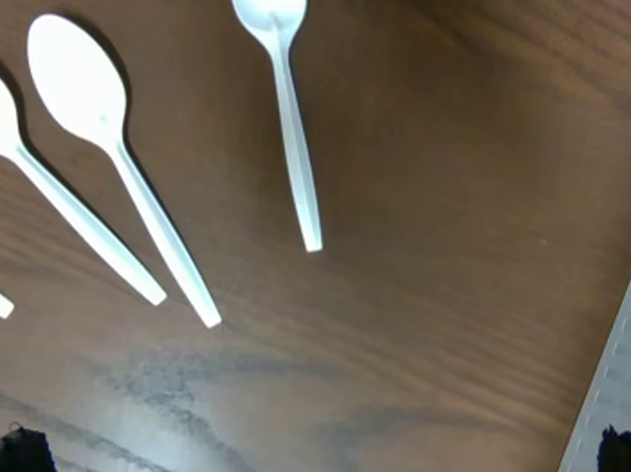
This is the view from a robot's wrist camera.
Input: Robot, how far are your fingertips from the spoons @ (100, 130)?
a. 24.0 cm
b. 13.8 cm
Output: a.
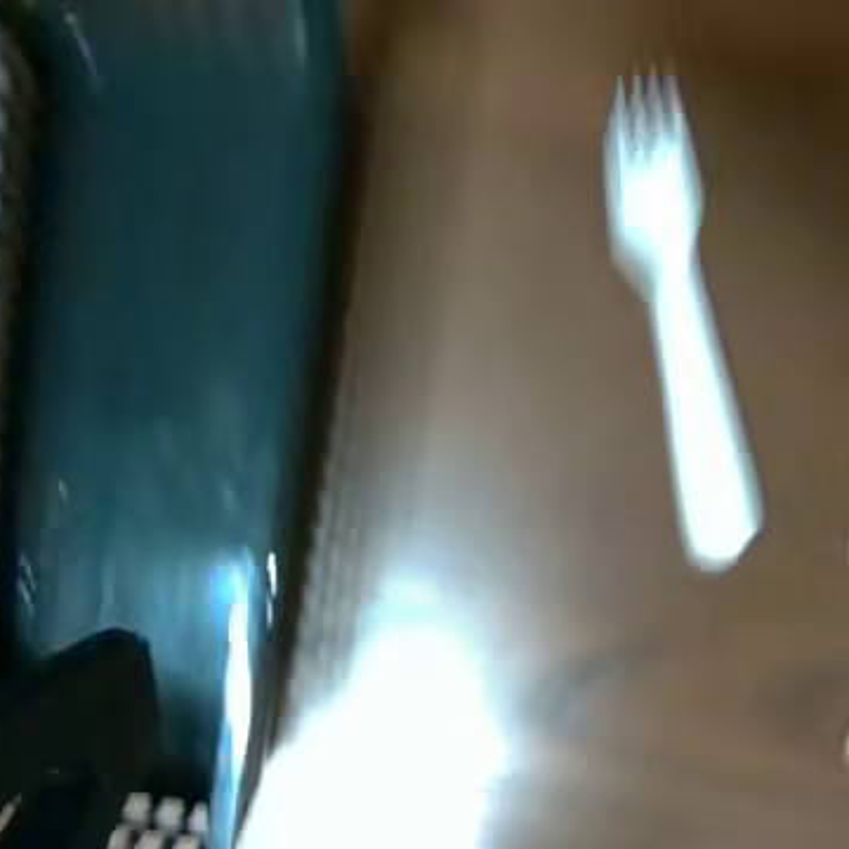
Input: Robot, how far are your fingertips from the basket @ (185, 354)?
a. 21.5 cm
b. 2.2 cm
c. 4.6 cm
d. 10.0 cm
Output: a.
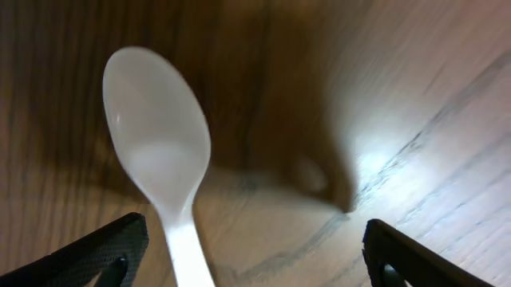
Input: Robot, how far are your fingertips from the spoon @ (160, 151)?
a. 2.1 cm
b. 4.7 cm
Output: b.
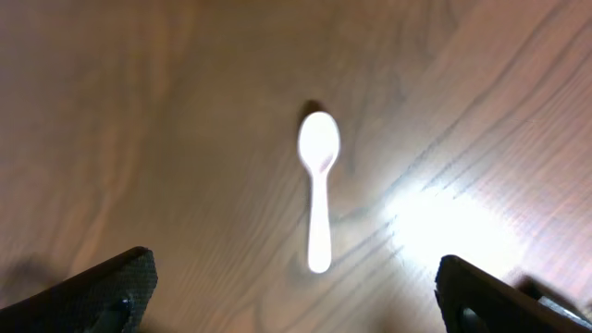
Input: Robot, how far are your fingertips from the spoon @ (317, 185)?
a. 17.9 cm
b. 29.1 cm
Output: a.
